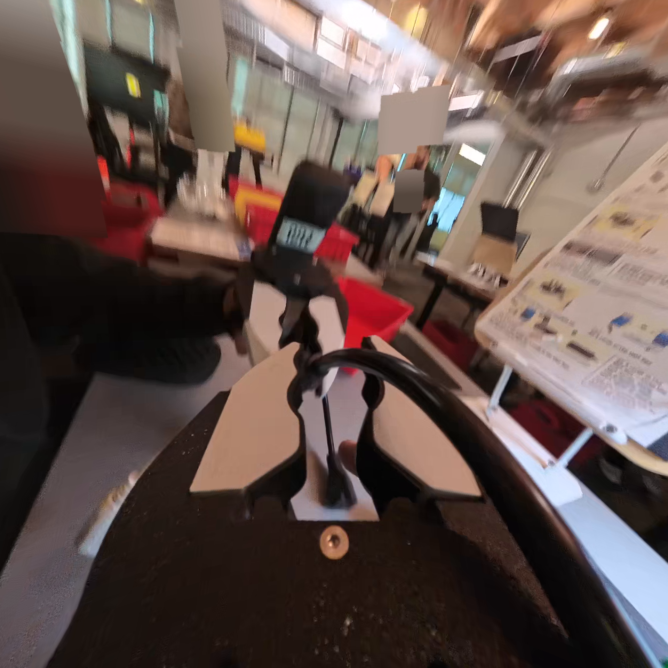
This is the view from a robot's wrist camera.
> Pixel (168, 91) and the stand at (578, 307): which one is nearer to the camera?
Pretty sure it's the stand at (578, 307).
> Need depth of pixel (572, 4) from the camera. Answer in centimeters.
259.0 cm, roughly.
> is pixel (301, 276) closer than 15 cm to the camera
No.
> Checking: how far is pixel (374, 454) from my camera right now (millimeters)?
It's 67 mm away.
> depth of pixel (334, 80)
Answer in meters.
4.573 m from the camera.
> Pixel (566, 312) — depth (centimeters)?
The camera is 45.7 cm from pixel (566, 312).
